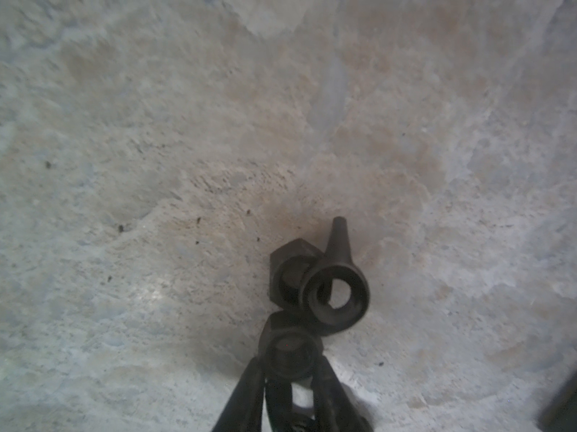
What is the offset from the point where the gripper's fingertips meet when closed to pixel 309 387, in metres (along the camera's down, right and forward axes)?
(0.008, 0.009, 0.001)

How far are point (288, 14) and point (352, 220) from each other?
0.201ft

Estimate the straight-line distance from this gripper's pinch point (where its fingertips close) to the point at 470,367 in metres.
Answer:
0.078

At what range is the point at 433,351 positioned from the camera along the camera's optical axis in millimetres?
97

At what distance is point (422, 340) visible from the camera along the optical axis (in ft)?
0.312

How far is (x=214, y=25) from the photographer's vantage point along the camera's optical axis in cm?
7.1

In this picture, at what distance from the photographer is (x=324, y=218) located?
0.083 meters

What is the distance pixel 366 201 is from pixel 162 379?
98 millimetres

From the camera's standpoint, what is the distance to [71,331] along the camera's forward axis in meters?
0.084

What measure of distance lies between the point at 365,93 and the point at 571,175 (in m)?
0.082

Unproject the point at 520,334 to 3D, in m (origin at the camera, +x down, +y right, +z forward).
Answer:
(0.047, 0.098, 0.098)

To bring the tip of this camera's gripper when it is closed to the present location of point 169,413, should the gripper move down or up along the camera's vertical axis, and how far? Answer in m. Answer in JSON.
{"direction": "down", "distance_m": 0.018}

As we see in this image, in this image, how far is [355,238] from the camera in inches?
3.36

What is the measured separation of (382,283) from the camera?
3.52 inches

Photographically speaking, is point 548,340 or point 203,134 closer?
point 203,134

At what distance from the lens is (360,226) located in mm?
85

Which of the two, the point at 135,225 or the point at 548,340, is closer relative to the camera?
the point at 135,225

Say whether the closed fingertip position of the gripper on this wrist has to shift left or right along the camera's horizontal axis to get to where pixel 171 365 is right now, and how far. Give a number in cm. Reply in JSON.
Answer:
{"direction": "left", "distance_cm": 4.4}

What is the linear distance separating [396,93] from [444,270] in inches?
2.45

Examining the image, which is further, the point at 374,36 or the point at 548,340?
the point at 548,340

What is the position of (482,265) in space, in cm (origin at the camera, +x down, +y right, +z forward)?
(1.8, 7.5, 9.1)

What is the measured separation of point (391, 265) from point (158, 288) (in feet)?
0.274

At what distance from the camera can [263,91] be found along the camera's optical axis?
0.247ft

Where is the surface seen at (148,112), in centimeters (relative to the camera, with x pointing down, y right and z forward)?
(-2.9, -4.2, 7.4)

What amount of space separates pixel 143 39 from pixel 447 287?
0.417ft
